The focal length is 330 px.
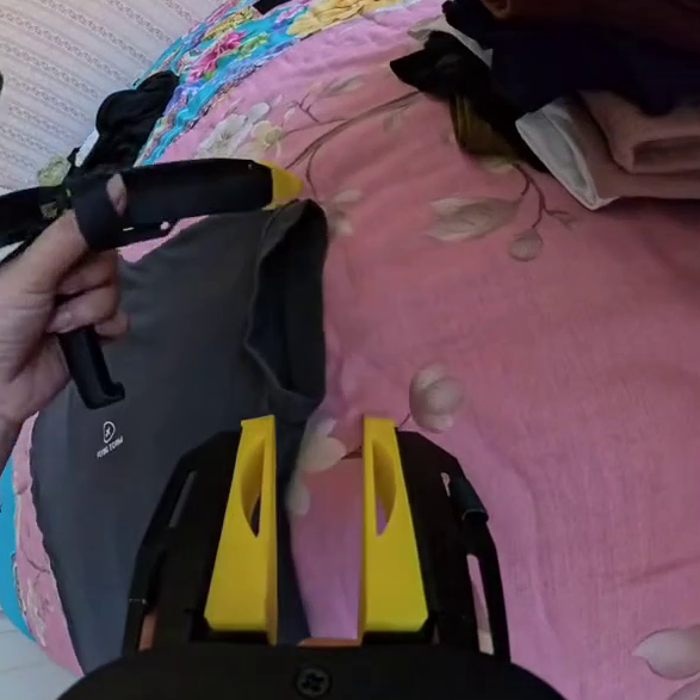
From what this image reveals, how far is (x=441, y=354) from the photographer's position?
17.5 centimetres

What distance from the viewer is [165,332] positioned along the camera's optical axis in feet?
0.954

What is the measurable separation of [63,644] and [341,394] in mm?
673

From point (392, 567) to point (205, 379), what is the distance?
224 millimetres

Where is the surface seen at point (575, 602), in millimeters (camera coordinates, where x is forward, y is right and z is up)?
(105, 110, -108)

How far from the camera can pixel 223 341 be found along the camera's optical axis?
24.8 centimetres

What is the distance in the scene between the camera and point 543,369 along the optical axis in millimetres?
150

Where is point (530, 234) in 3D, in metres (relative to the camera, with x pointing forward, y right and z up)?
(0.175, 0.102, 0.069)

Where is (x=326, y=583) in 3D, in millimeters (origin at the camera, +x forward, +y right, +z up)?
(156, -11, -129)

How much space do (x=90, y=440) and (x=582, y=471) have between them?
49.5 centimetres

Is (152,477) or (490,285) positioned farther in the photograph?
(152,477)

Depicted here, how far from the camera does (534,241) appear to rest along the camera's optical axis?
172mm

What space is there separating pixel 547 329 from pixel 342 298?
12.2 centimetres

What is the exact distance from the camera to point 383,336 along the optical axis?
0.636 ft

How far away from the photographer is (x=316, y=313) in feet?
0.709

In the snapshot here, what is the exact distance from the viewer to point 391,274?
20.5 centimetres

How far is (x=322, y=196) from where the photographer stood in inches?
9.93

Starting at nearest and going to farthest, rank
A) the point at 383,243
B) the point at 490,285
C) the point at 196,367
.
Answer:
1. the point at 490,285
2. the point at 383,243
3. the point at 196,367

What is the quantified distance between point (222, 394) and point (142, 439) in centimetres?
12.5

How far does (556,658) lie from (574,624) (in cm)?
2.0

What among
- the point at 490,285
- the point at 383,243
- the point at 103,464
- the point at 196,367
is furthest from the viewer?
the point at 103,464

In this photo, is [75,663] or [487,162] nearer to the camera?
[487,162]

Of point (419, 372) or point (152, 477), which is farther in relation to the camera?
point (152, 477)
